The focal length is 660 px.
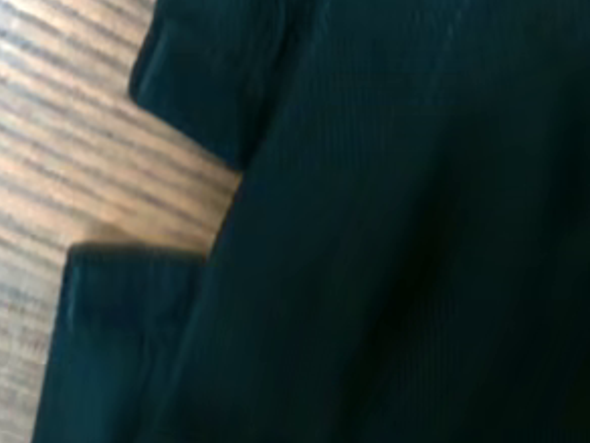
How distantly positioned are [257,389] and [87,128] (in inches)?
1.85

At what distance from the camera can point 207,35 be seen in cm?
8.9

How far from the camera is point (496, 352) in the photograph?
0.11 m

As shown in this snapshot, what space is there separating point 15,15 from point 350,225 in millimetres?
55

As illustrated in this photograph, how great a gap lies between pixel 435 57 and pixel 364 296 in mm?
36

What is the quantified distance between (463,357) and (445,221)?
2.3 centimetres

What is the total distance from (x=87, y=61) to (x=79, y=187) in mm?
17

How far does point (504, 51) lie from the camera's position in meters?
0.10

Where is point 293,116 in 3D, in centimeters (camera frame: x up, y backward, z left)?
(1.4, -9.4, 0.0)

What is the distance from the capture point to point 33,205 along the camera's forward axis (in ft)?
0.29

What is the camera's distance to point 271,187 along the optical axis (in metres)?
0.10

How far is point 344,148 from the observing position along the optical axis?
9.7cm

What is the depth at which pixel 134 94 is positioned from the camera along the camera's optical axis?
0.292 feet

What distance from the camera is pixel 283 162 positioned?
95mm

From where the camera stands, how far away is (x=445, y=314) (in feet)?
0.35

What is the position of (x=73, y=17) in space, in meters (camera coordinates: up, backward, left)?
(0.027, -0.086, 0.029)

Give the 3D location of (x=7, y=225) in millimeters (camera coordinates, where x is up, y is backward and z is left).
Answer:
(0, -90, 41)
